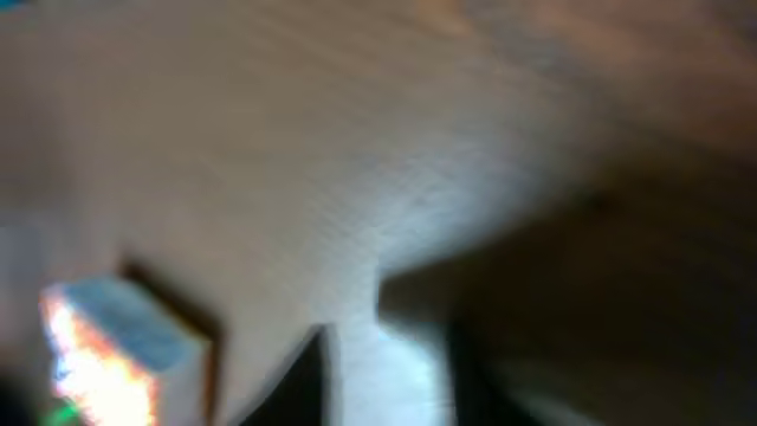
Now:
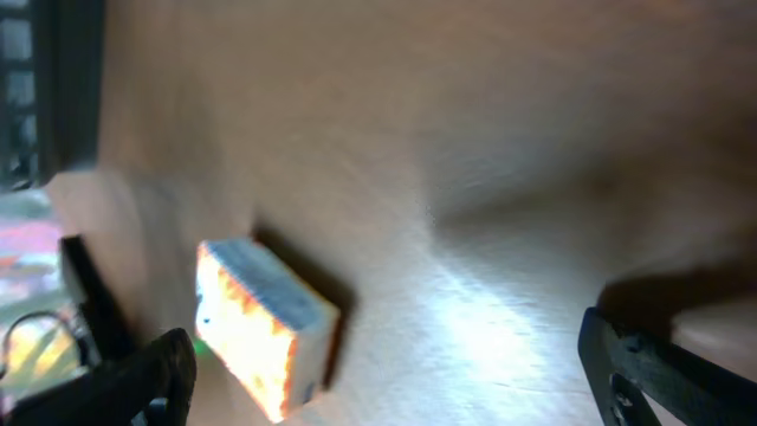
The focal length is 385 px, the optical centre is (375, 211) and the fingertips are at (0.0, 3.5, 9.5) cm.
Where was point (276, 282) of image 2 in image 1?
[138, 321]
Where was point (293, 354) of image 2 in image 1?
[158, 397]
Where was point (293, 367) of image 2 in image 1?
[160, 410]
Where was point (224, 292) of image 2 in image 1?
[76, 341]
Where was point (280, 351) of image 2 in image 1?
[141, 396]
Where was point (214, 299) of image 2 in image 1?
[69, 349]
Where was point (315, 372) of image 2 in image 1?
[192, 407]
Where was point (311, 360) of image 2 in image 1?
[184, 397]
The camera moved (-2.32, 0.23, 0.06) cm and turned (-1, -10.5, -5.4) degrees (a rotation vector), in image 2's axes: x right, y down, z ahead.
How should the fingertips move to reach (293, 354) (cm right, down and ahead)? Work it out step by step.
Match in image 1: (158, 397)
Lens distortion: small
With the camera's turn undone = (158, 397) rotated by (1, 10.5, 5.4) degrees = (230, 358)
Disparity in x = 230 − 293 = -63 px
Pixels from centre = 230 − 375 = -145 px
Depth = (focal length × move right − pixels from centre × move ahead) ÷ disparity = (385 × (-2.32) − (-145) × 0.06) ÷ (-63) = (-893.2 − (-8.7)) ÷ (-63) = -884.5 ÷ (-63) = 14.0 cm
Right of the camera = (x − centre x) × depth ÷ focal length = (293 − 375) × 14.0 ÷ 385 = -3.0 cm
Down from the camera = (y − centre y) × depth ÷ focal length = (354 − 211) × 14.0 ÷ 385 = 5.2 cm
From the fingertips = (right, down, depth) − fingertips = (-3.0, 5.2, 14.0) − (0.0, 3.5, 9.5) = (-3.0, 1.7, 4.5) cm
Between the fingers? no
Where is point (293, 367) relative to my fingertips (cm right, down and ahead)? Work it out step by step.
Match in image 1: (160, 410)
Lens distortion: small
With the camera's turn undone = (160, 410) rotated by (1, 10.5, 5.4) degrees = (231, 370)
Disparity in x = 231 − 293 = -62 px
Pixels from centre = 231 − 375 = -144 px
Depth = (focal length × move right − pixels from centre × move ahead) ÷ disparity = (385 × (-2.32) − (-144) × 0.06) ÷ (-62) = (-893.2 − (-8.64)) ÷ (-62) = -884.56 ÷ (-62) = 14.3 cm
Right of the camera = (x − centre x) × depth ÷ focal length = (293 − 375) × 14.3 ÷ 385 = -3.0 cm
Down from the camera = (y − centre y) × depth ÷ focal length = (367 − 211) × 14.3 ÷ 385 = 5.8 cm
From the fingertips = (right, down, depth) − fingertips = (-3.0, 5.8, 14.3) − (0.0, 3.5, 9.5) = (-3.0, 2.3, 4.8) cm
Between the fingers? no
